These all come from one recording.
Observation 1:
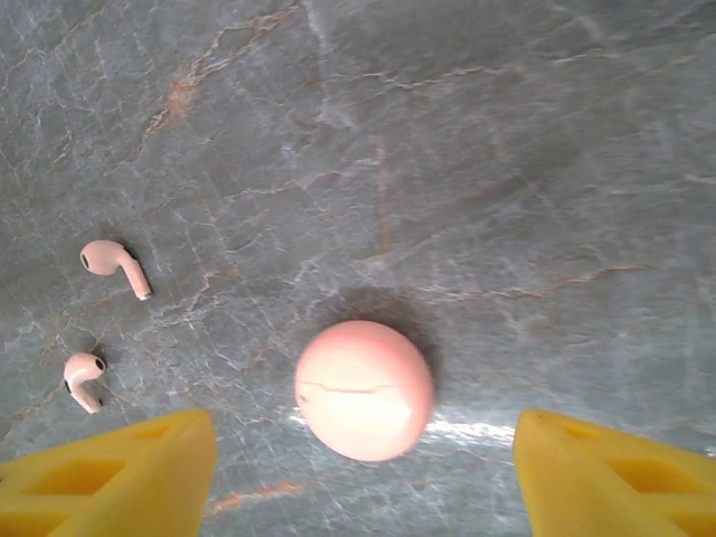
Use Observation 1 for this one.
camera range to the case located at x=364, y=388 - 5.6in
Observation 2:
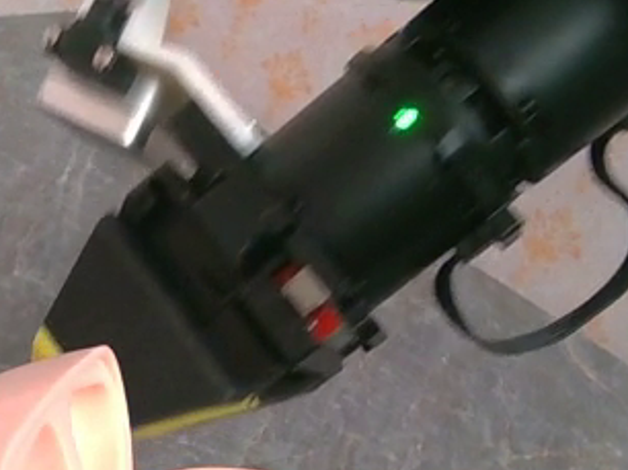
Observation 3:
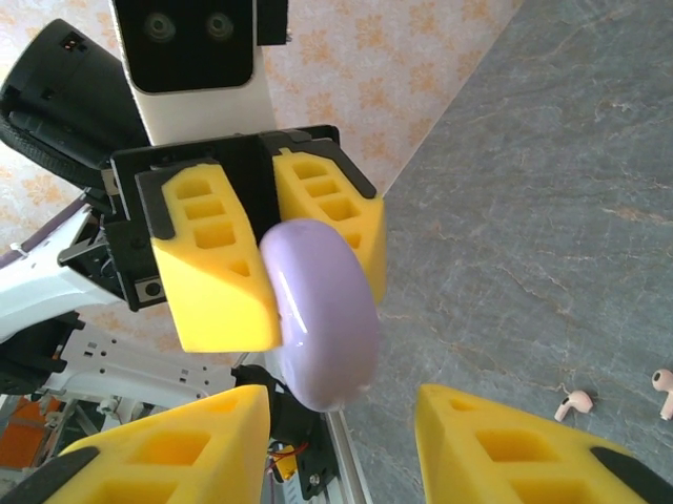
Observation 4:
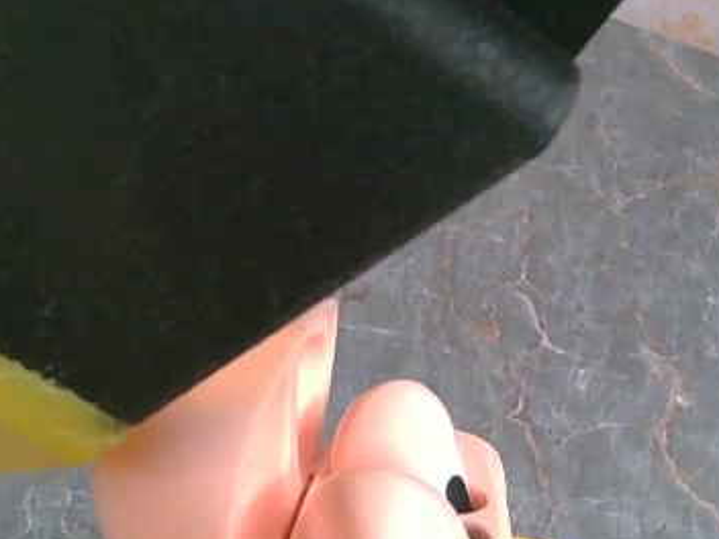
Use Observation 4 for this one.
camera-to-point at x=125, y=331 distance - 1.9in
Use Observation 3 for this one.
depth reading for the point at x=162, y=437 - 2.7in
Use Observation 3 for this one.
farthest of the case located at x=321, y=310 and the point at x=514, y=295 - the point at x=514, y=295
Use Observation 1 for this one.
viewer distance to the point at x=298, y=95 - 6.1in
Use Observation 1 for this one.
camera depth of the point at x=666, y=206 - 4.8in
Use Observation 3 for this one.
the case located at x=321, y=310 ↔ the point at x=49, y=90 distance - 8.8in
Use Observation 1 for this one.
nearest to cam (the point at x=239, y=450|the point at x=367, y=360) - the point at x=367, y=360
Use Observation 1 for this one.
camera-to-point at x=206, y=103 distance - 6.6in
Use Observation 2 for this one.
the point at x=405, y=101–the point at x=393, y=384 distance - 12.7in
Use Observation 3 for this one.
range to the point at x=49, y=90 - 8.6in
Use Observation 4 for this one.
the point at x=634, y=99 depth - 21.0in
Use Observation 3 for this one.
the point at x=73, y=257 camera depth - 10.8in
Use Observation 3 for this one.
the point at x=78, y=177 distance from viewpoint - 10.0in
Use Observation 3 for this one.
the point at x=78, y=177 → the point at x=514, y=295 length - 15.3in
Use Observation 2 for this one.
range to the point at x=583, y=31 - 8.2in
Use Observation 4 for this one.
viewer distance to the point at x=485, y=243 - 16.3in
